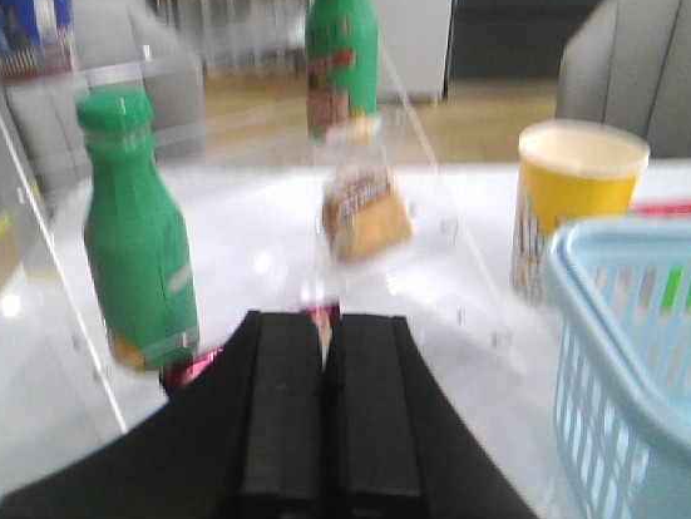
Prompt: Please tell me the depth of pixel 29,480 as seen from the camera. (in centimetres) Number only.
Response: 49.6

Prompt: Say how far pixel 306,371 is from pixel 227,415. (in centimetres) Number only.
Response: 1.7

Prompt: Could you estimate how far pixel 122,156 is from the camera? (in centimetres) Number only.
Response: 35.9

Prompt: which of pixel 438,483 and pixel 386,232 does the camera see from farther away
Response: pixel 386,232

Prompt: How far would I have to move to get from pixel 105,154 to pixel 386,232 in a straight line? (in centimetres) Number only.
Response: 26.6

